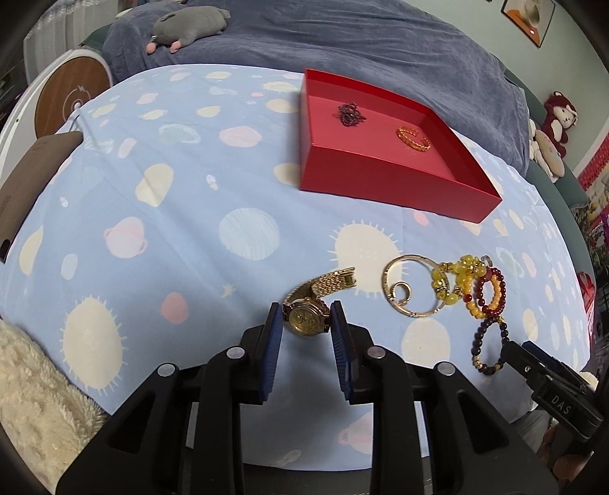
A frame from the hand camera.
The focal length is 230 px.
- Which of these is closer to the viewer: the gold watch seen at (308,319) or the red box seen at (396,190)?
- the gold watch
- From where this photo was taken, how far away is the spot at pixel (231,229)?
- around 16.8 centimetres
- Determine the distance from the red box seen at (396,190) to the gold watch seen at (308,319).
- around 14.7 centimetres
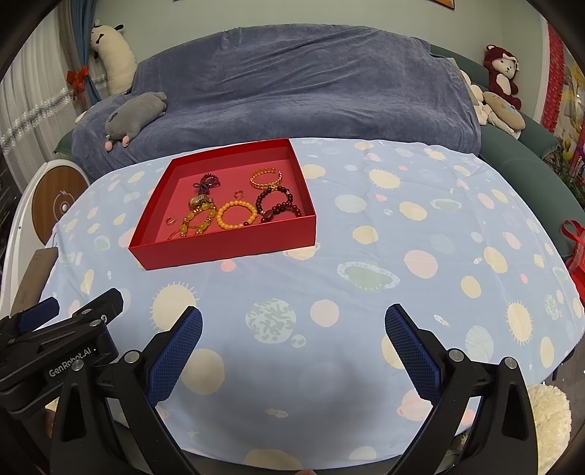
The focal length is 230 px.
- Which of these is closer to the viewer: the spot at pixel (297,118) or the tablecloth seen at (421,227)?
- the tablecloth seen at (421,227)
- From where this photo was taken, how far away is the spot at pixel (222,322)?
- around 22.2 centimetres
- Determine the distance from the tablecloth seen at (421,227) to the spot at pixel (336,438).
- around 29.3 centimetres
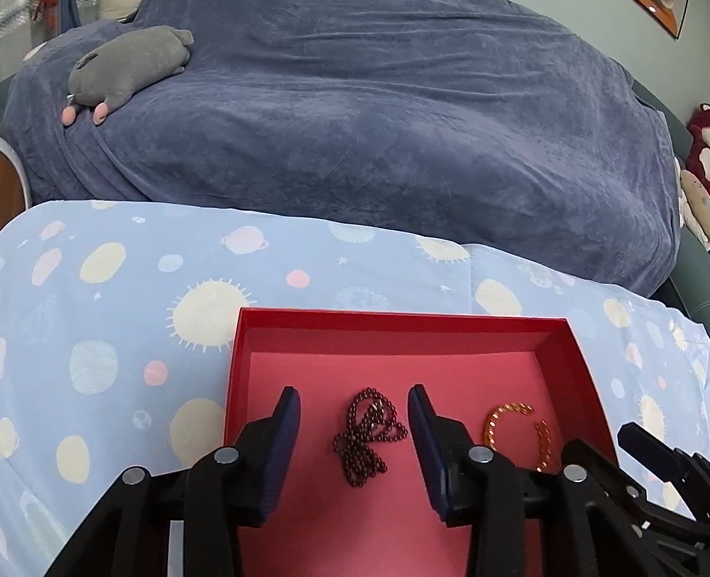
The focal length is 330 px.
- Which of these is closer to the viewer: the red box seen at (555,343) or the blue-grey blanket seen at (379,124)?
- the red box
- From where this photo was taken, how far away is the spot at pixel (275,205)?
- around 70.2 centimetres
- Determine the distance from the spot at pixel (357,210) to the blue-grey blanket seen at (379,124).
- around 20.2 centimetres
